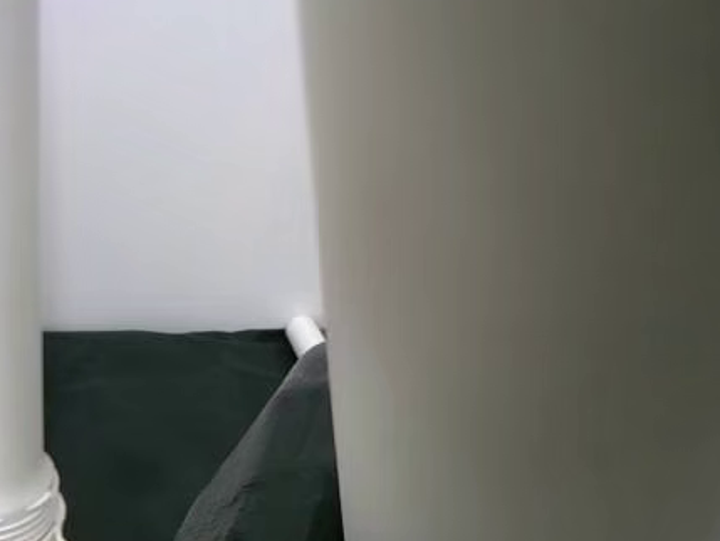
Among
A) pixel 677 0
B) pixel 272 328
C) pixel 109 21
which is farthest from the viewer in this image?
pixel 272 328

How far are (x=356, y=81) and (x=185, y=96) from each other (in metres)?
0.482

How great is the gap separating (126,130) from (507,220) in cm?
49.6

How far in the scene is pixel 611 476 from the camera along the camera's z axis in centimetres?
5.7

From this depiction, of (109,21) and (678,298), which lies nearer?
(678,298)

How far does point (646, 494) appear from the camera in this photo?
57 mm

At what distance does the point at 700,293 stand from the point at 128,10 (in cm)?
48.7

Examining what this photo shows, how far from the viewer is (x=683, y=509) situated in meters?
0.057

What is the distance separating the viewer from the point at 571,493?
0.058 meters

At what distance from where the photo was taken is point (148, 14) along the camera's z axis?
0.475 meters

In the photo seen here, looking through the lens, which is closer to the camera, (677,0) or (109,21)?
(677,0)

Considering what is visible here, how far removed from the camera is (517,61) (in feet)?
0.153

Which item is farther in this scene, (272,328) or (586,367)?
(272,328)

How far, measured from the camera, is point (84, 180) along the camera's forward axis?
0.514 m

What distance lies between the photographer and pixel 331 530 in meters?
0.063

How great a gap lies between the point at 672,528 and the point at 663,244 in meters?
0.028

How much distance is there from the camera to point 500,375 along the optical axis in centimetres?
5.6

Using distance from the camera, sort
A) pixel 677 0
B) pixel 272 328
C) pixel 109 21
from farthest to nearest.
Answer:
pixel 272 328
pixel 109 21
pixel 677 0

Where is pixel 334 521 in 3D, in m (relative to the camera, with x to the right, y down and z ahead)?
(-0.002, 0.024, 0.063)

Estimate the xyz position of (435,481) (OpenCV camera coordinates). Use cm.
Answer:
(0.7, 2.0, 6.2)

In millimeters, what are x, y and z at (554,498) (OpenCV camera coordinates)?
(17, 20, 59)

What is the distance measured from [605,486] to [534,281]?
2.1 centimetres

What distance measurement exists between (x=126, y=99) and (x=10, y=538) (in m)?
0.297
